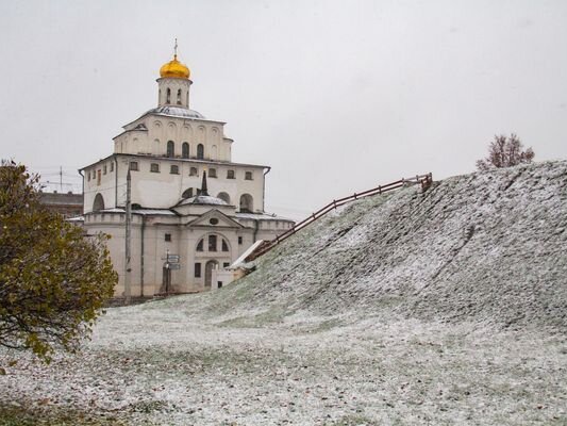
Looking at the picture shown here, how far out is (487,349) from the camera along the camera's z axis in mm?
16324

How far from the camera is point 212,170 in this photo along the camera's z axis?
69819 millimetres

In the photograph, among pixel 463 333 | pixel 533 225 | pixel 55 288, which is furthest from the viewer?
pixel 533 225

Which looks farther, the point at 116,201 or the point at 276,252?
the point at 116,201

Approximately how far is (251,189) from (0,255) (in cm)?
6225

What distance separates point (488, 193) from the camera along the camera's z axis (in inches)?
1170

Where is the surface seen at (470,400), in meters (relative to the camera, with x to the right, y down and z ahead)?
(3.40, 3.41, 11.69)

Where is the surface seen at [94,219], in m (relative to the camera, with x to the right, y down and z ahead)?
(-17.26, 0.63, 58.67)

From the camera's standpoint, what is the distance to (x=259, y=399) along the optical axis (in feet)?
39.2

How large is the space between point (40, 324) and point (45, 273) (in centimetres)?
106

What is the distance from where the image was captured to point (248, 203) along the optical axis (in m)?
73.6

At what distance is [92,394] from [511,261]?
15.8m

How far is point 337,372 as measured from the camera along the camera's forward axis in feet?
46.8

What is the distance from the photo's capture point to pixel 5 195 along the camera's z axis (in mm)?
10308

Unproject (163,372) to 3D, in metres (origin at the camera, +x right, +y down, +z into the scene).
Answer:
(-2.63, 3.48, 14.10)

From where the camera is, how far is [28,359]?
15.4 m

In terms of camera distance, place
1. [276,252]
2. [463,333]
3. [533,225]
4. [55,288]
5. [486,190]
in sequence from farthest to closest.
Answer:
[276,252] > [486,190] > [533,225] > [463,333] > [55,288]

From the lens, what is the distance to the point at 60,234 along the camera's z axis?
1050cm

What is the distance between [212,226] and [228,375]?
4829 cm

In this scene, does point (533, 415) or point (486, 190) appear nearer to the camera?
point (533, 415)

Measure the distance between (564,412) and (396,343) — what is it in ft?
23.8

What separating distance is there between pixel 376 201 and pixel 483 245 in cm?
1169

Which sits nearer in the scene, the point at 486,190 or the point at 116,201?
the point at 486,190
